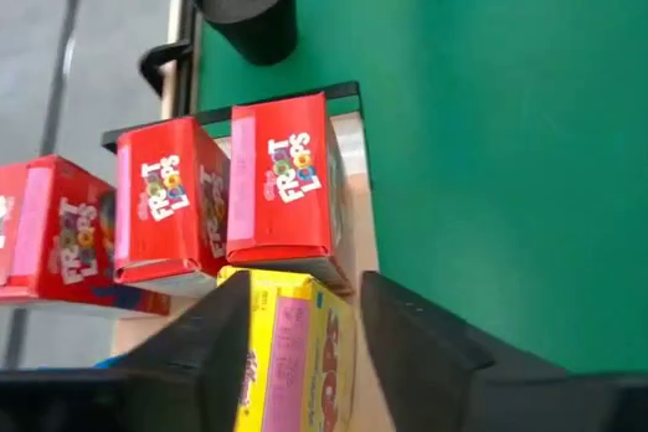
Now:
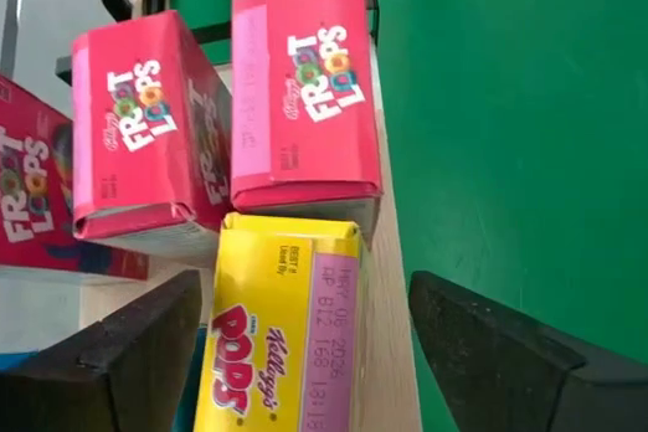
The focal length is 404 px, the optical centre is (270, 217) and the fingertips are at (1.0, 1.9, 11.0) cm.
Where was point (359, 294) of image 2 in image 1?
[314, 327]
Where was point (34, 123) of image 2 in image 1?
[86, 192]
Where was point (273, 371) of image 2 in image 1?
[248, 380]
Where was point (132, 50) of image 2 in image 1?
[160, 147]
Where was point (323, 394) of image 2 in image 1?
[281, 396]
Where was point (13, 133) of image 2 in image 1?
[71, 201]
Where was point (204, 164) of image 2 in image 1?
[210, 228]
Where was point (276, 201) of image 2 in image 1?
[257, 258]
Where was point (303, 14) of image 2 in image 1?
[280, 123]
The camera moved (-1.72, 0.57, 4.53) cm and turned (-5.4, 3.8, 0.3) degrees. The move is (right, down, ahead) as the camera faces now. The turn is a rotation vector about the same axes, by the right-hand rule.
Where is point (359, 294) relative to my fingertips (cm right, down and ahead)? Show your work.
Match in image 1: (314, 327)
Lens distortion: small
With the camera's turn undone = (314, 327) rotated by (5.4, -3.8, -0.3) degrees = (287, 286)
Shift in x = 287 - 359 = -72 px
Pixels from centre = 287 - 270 = 17 px
Depth = (focal length × move right - pixels from centre × move ahead) / shift = (404 × (-1.72) - 17 × 4.53) / (-72) = (-694.88 - 77.01) / (-72) = -771.89 / (-72) = 10.7 cm
Right of the camera = (x - centre x) × depth / focal length = (359 - 270) × 10.7 / 404 = 2.4 cm
Down from the camera = (y - centre y) × depth / focal length = (294 - 217) × 10.7 / 404 = 2.0 cm
Offset = (right, down, depth) - fingertips = (2.4, 2.0, 10.7) - (1.0, 1.9, 11.0) = (1.4, 0.1, -0.3) cm
Between the fingers? yes
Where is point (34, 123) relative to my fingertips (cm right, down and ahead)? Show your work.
Match in image 1: (86, 192)
Lens distortion: small
With the camera's turn undone = (86, 192) rotated by (5.4, -3.8, -0.3) degrees = (50, 153)
Shift in y = 153 - 123 = 30 px
Pixels from centre = 153 - 217 = -64 px
Depth = (focal length × move down - pixels from centre × move ahead) / shift = (404 × 0.57 - (-64) × 4.53) / 30 = (230.28 - (-289.92)) / 30 = 520.2 / 30 = 17.3 cm
Right of the camera = (x - centre x) × depth / focal length = (34 - 270) × 17.3 / 404 = -10.1 cm
Down from the camera = (y - centre y) × depth / focal length = (123 - 217) × 17.3 / 404 = -4.0 cm
Offset = (right, down, depth) - fingertips = (-10.1, -4.0, 17.3) - (1.0, 1.9, 11.0) = (-11.1, -5.9, 6.3) cm
Between the fingers? no
